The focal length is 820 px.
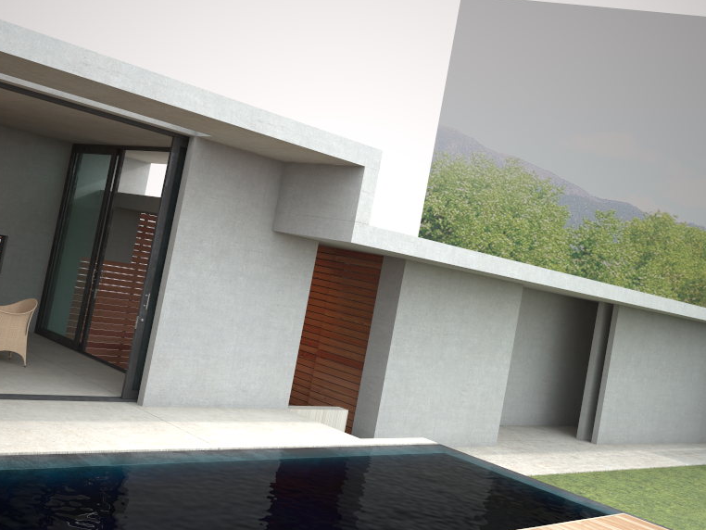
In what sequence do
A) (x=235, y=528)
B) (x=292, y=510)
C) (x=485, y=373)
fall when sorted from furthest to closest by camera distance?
(x=485, y=373) > (x=292, y=510) > (x=235, y=528)

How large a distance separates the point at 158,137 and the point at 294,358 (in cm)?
349

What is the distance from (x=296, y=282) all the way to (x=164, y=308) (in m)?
2.06

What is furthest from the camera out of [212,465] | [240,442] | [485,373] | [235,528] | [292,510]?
[485,373]

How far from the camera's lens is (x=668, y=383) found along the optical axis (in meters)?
19.8

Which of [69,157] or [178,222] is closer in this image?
[178,222]

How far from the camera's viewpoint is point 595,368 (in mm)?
17972

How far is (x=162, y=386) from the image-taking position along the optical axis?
9.87 meters

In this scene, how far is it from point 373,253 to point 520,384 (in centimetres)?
672

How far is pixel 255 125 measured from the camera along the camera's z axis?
8471mm

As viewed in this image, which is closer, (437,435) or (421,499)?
(421,499)

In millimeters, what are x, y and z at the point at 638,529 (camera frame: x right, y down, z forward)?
(2530, 2337, 7488)

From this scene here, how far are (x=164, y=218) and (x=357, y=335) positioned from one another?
186 inches

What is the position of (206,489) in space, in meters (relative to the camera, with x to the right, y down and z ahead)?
(-1.24, 1.89, 6.98)

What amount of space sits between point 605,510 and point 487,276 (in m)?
5.71

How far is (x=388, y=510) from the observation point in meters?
7.45

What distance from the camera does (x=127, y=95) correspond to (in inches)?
302

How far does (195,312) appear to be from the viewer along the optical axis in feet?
33.0

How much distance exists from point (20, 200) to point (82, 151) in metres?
1.27

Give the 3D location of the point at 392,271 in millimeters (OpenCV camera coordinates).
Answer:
(612, 89, 12844)

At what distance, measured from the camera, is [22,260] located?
1332 centimetres

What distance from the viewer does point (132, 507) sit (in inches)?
243
